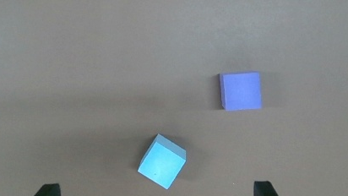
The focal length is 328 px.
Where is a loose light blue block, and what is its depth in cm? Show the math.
Location: (161, 161)
Edge pixels: (146, 150), (179, 172)
Size in pixels = sqrt((179 - 146)^2 + (172 - 150)^2) = 40 px
True size ≈ 6.6 cm
Depth = focal length * true size / size in pixels = 328 * 6.6 / 40 = 54.1 cm
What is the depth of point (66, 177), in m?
0.605
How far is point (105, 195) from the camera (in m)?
0.606
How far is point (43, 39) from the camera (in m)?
0.595
